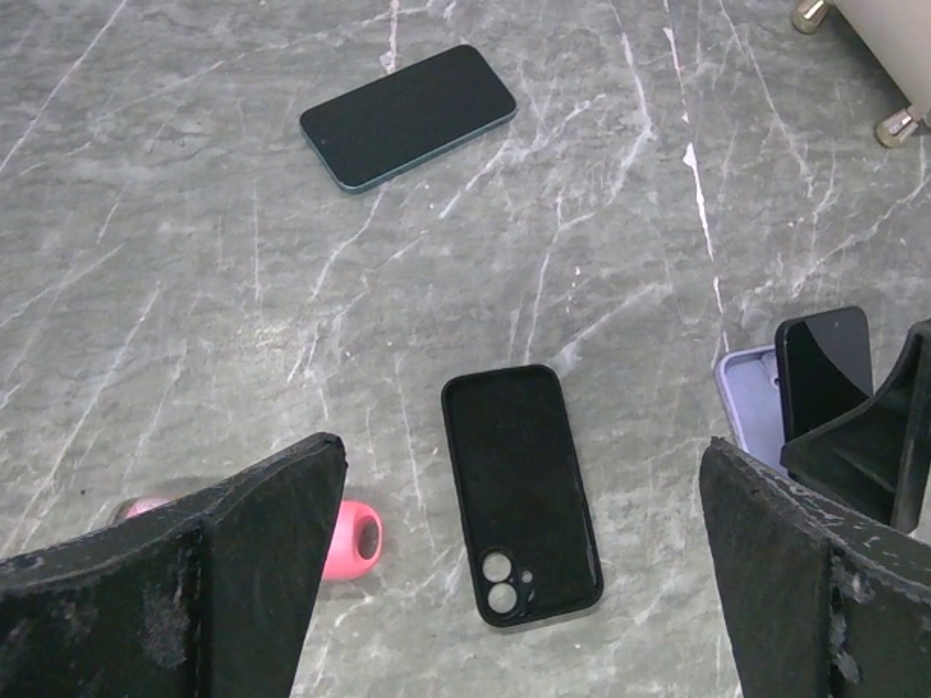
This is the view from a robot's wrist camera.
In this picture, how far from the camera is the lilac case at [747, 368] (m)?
Around 0.455 meters
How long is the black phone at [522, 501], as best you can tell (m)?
Around 0.152 meters
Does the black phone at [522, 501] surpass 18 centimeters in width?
No
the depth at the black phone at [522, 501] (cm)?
Around 40.1 centimeters
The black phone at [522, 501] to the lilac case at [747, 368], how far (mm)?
Around 182 millimeters
